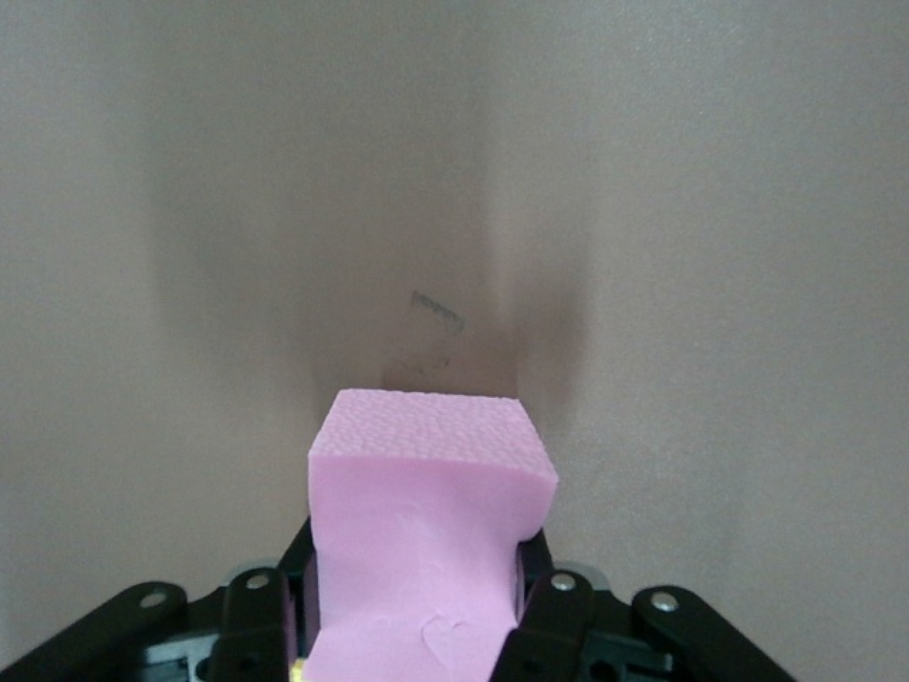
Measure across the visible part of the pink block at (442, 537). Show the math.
Real size: about 4.9 cm
Edges: (314, 535), (524, 539)
Size in pixels = sqrt((524 - 314)^2 + (539 - 535)^2) = 210 px
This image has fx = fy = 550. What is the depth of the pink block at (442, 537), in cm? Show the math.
Depth = focal length * real size / size in pixels = 550 * 4.9 / 210 = 12.8 cm
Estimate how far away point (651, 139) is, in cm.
16.7
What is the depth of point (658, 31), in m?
0.162
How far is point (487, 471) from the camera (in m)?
0.124
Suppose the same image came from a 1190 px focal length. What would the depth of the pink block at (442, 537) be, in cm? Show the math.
Depth = focal length * real size / size in pixels = 1190 * 4.9 / 210 = 27.8 cm
